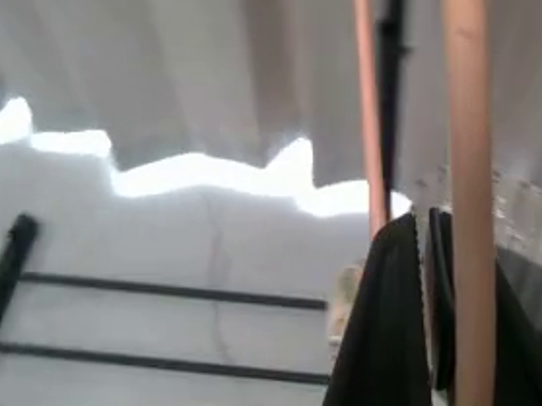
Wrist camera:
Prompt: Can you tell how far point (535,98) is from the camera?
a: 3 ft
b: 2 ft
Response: a

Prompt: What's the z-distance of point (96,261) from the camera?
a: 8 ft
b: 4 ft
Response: b

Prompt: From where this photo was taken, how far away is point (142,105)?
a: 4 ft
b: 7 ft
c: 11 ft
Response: a

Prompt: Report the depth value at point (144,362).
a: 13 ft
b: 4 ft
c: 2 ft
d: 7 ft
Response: b

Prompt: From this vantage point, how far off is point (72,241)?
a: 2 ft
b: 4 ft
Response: b

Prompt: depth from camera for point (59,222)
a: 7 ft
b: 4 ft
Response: b

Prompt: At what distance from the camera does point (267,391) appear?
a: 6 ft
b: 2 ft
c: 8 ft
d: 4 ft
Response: d

